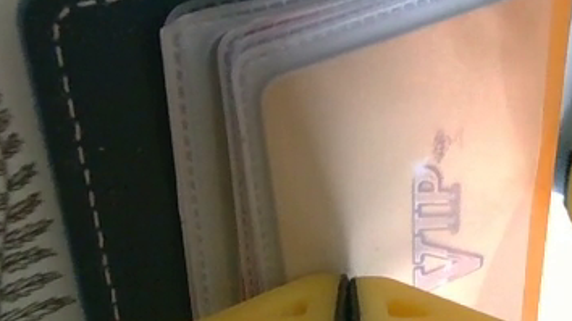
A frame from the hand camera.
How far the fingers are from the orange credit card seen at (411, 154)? 2.4cm.
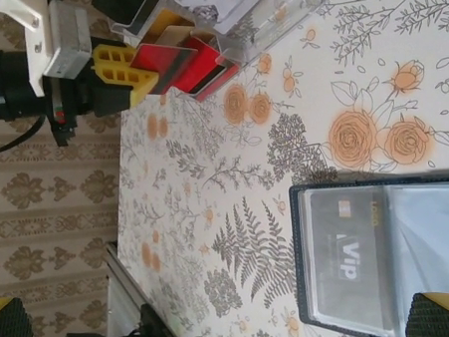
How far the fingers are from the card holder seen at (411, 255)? 17.3cm.
